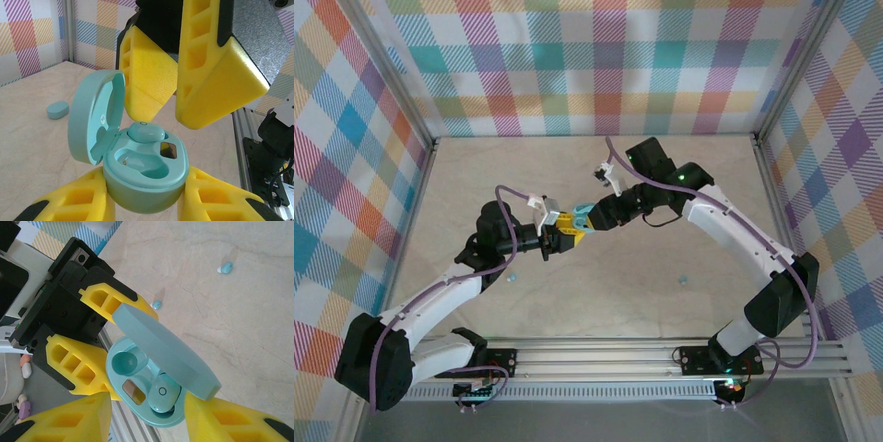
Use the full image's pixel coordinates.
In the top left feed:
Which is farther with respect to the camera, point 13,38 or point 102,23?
point 102,23

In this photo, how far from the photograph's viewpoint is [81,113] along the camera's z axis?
0.062 metres

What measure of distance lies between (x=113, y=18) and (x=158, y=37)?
0.672 meters

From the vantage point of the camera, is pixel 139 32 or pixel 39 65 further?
pixel 39 65

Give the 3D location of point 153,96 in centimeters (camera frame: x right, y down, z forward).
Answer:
(0.5, -0.9, 12.5)

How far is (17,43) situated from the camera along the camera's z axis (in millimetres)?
579

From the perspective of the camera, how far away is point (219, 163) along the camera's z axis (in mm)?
447

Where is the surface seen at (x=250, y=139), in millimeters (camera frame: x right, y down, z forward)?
(309, 85, 539)

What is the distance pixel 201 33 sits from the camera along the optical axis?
0.080m

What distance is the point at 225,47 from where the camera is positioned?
6.4cm

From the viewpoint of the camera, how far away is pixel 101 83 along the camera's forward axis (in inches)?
2.80

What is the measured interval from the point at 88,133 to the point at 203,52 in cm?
5.6

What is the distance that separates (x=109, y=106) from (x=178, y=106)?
43 mm

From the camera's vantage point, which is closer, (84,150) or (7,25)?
(84,150)

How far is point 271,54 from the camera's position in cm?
7.7

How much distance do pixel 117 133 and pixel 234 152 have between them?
0.473m

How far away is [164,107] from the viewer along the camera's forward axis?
24.27 inches
